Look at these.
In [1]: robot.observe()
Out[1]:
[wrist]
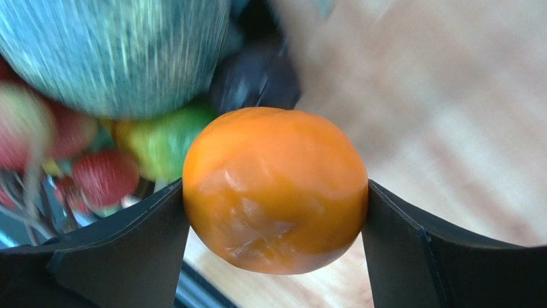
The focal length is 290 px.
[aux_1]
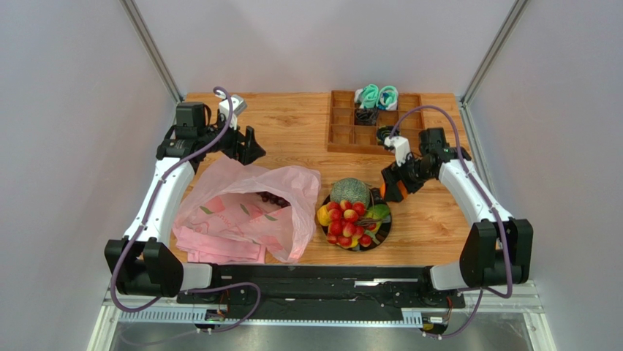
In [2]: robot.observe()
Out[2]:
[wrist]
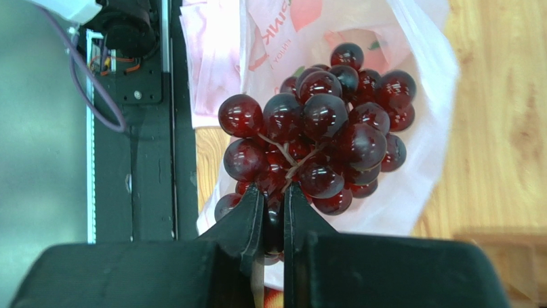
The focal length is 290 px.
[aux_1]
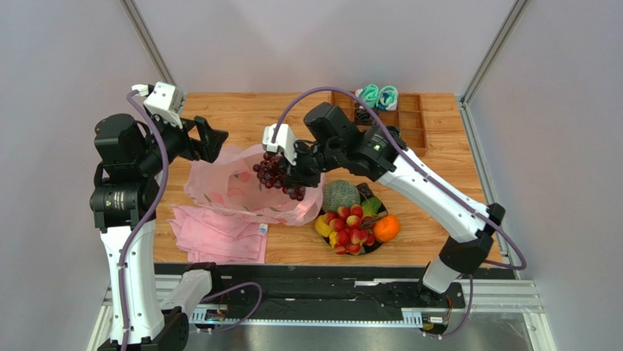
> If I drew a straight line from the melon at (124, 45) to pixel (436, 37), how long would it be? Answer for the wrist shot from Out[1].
around 198 mm
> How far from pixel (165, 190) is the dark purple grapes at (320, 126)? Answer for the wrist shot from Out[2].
around 389 mm
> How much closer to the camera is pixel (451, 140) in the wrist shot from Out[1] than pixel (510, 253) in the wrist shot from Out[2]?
239 mm
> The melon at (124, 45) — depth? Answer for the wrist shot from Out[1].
around 133 mm
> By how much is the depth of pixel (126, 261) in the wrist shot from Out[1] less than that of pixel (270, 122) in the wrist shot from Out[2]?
45 mm
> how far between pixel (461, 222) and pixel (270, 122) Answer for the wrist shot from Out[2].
around 480 mm
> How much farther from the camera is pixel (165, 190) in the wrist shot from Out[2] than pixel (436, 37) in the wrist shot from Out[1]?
252 mm
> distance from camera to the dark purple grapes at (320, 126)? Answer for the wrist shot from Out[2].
around 121 mm
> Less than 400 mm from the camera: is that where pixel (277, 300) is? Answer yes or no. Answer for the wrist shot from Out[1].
yes
